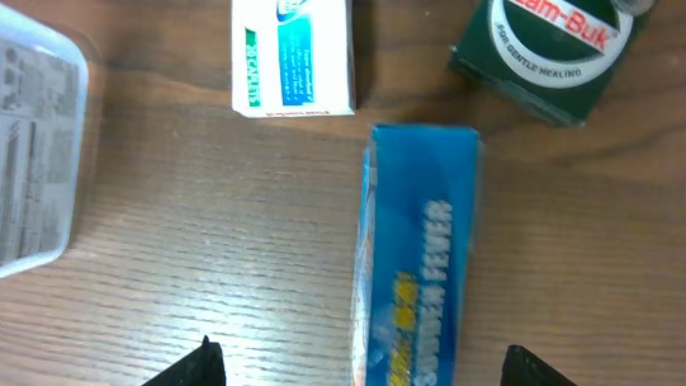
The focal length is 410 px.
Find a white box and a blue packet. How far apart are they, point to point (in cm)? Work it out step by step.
White box: pixel (292, 33), depth ≈ 16.3 cm
Blue packet: pixel (421, 158), depth ≈ 9.4 cm
Gap across the image ≈ 7.4 cm
Depth gap = 16.3 - 9.4 = 6.9 cm
Straight-line distance = √(gap across the image² + depth gap²) = √(7.4² + 6.9²) = 10.1 cm
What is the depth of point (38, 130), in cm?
17.1
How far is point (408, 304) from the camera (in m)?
0.095
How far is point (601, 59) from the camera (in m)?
0.161
